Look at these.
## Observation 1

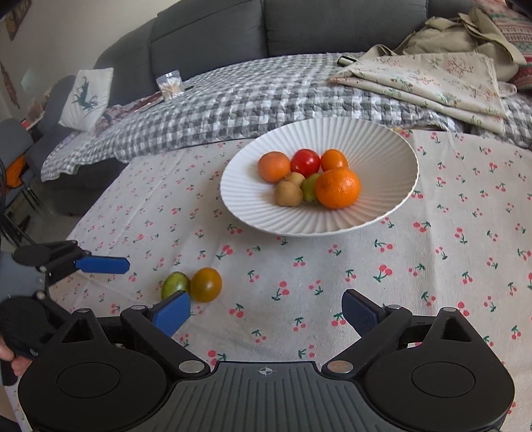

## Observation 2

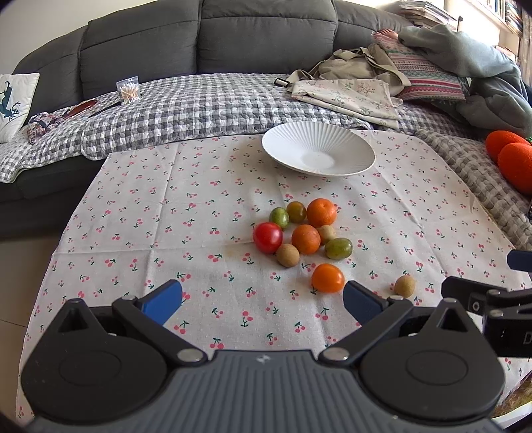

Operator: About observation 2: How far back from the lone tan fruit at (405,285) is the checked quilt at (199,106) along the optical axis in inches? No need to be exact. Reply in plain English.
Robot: Looks like 11 inches.
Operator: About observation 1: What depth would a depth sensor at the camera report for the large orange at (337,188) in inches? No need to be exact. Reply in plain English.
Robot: Approximately 8 inches.
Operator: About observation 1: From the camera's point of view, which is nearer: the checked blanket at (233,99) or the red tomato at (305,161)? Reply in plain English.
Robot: The red tomato is closer.
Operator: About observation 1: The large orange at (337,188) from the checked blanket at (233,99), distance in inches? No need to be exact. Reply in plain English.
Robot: roughly 13 inches
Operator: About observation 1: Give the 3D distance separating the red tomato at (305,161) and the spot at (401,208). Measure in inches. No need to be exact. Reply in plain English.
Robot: Just about 5 inches.
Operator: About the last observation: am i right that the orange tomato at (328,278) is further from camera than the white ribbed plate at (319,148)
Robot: nope
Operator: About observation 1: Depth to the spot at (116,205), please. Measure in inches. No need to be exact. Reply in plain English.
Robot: The spot at (116,205) sits about 16 inches away.
